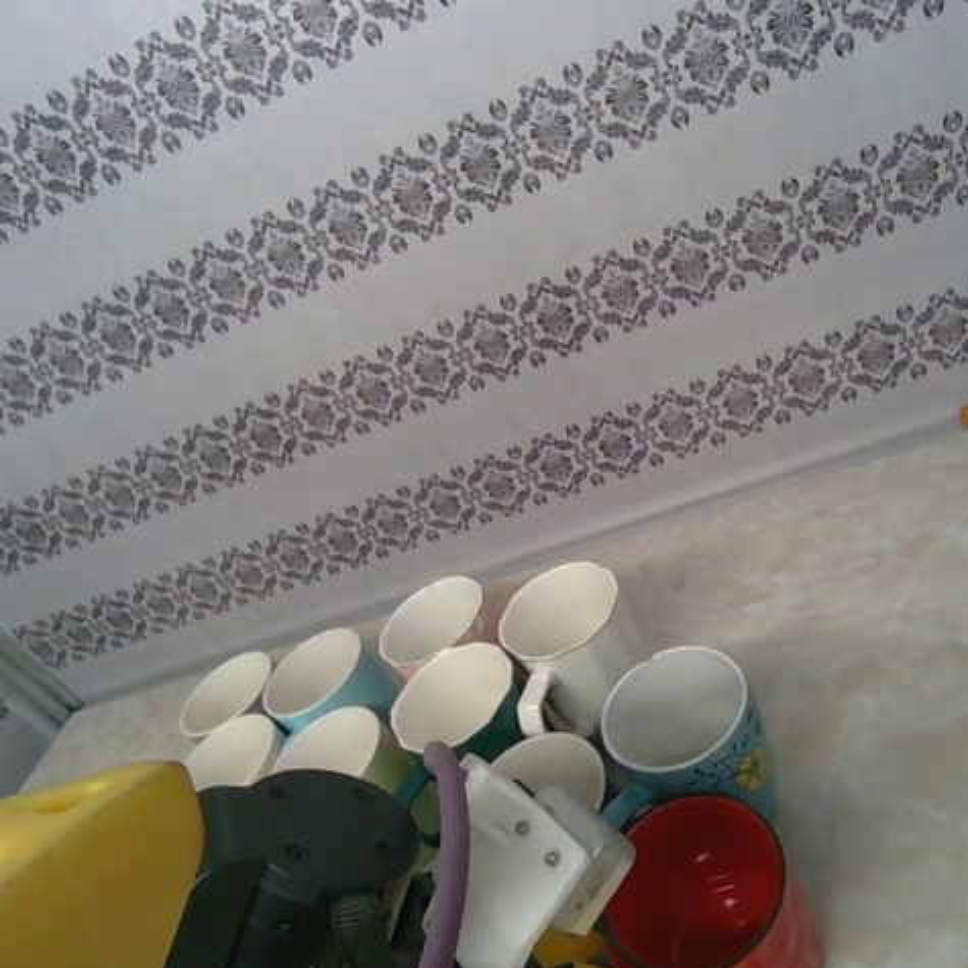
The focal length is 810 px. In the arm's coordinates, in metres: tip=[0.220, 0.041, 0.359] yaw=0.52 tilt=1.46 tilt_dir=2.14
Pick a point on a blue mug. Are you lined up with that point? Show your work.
Blue mug: pixel (679, 722)
Spot straight below the gripper: below the image
Offset right in the image: about -0.065 m
Offset up in the image: about 0.259 m
Image right, in the arm's axes = (cos(yaw), sin(yaw)) = (cos(0.52), sin(0.52)) = (0.868, 0.497)
Image up, in the arm's axes = (-sin(yaw), cos(yaw)) = (-0.497, 0.868)
Move = offset right * image right + offset up * image up = -0.065 * (0.868, 0.497) + 0.259 * (-0.497, 0.868) = (-0.185, 0.193) m
Goal = tip + move = (0.220, 0.041) + (-0.185, 0.193) = (0.035, 0.234) m
Length of the move = sqrt((-0.185)^2 + 0.193^2) = 0.267 m
Lined up (within 0.02 m)? 0.267 >= 0.02, so no
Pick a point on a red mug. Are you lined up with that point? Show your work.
Red mug: pixel (712, 897)
Spot straight below the gripper: below the image
Offset right in the image: about -0.070 m
Offset up in the image: about 0.176 m
Image right, in the arm's axes = (cos(yaw), sin(yaw)) = (cos(0.52), sin(0.52)) = (0.868, 0.497)
Image up, in the arm's axes = (-sin(yaw), cos(yaw)) = (-0.497, 0.868)
Move = offset right * image right + offset up * image up = -0.070 * (0.868, 0.497) + 0.176 * (-0.497, 0.868) = (-0.148, 0.118) m
Goal = tip + move = (0.220, 0.041) + (-0.148, 0.118) = (0.072, 0.159) m
Length of the move = sqrt((-0.148)^2 + 0.118^2) = 0.189 m
Lined up (within 0.02 m)? 0.189 >= 0.02, so no
